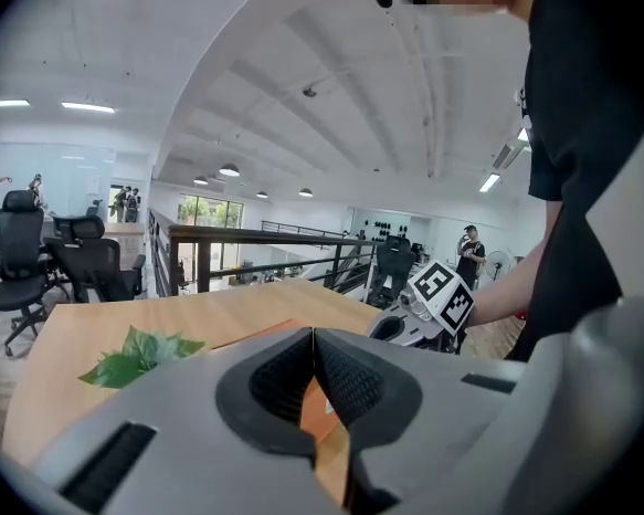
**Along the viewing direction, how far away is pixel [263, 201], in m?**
6.41 m.

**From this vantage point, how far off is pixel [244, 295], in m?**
0.71 m.

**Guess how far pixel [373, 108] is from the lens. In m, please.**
2.52 m.

